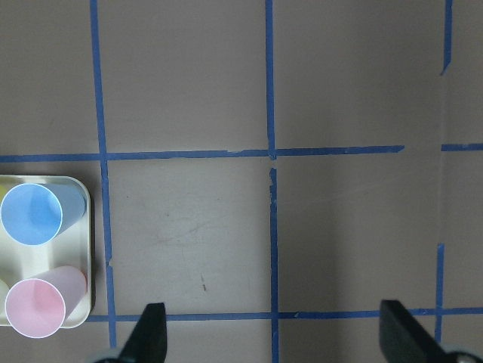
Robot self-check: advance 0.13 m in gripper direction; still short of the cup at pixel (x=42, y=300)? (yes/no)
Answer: yes
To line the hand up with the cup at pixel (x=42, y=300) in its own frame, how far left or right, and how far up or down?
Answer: In the tool frame, pointing the fingers straight at the cup at pixel (x=42, y=300) calls for a shift of 29.2 cm to the left and 14.0 cm down.
